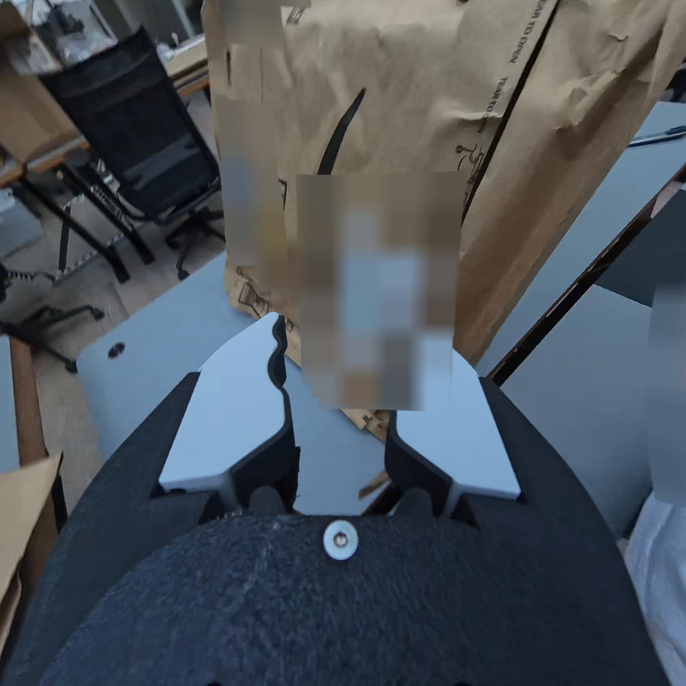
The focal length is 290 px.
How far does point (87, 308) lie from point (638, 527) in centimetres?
245.3

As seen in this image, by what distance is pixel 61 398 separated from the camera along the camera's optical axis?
1.587 m

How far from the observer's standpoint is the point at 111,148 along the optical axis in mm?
1287

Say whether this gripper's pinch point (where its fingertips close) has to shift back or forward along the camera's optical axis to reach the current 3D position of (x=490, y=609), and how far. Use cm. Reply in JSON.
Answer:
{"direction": "back", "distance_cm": 10.1}

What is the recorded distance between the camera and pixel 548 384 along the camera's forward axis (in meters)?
0.354

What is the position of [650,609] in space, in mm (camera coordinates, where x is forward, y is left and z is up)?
(210, -224, -194)

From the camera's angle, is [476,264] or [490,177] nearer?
[490,177]

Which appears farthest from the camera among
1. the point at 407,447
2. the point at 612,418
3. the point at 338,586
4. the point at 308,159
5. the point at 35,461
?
the point at 35,461

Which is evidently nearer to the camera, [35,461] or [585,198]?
[585,198]

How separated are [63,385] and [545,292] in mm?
2269

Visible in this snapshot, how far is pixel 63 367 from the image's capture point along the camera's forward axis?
1.722 m

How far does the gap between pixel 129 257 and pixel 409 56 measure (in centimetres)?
267.8

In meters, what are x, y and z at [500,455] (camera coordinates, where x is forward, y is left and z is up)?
(0.067, -0.037, -0.026)

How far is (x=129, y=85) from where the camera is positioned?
3.874 ft

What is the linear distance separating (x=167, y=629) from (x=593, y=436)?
41.3cm

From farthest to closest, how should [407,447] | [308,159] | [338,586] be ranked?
[308,159] > [407,447] > [338,586]

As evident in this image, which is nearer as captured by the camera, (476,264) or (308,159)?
(476,264)

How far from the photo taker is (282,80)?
26.9 cm

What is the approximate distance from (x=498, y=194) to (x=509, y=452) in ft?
0.538

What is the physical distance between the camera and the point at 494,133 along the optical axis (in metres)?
0.167

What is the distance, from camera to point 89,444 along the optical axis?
4.555ft

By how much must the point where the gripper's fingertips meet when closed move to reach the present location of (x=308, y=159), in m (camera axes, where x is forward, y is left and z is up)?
(0.133, 0.033, 0.164)

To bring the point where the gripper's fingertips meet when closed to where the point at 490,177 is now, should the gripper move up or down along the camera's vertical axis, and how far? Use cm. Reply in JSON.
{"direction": "up", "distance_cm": 8.9}

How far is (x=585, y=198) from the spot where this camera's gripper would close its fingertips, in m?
0.150

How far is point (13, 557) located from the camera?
0.251 m

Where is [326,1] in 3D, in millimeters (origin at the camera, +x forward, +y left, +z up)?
(230, 13, 273)

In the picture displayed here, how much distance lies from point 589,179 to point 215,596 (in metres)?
0.223
